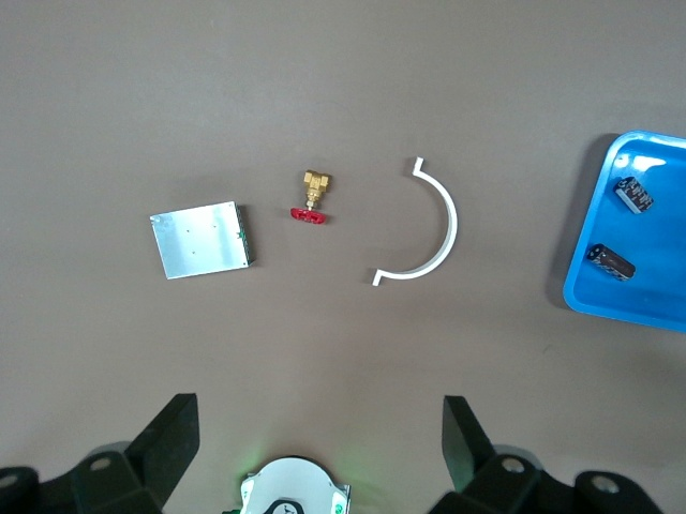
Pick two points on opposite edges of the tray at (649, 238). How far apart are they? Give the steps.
Actual span ≈ 26.4 cm
Opposite edges: (622, 319), (657, 134)
Span in pixels = sqrt((657 - 622)^2 + (319 - 134)^2) = 188 px
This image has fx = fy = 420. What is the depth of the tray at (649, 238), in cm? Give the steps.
Depth = focal length * actual span / span in pixels = 420 * 26.4 / 188 = 59.0 cm
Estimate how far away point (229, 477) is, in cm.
74.6
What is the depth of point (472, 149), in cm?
59.8
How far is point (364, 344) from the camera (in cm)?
67.4
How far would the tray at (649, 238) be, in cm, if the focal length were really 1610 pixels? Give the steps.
Depth = focal length * actual span / span in pixels = 1610 * 26.4 / 188 = 226.1 cm
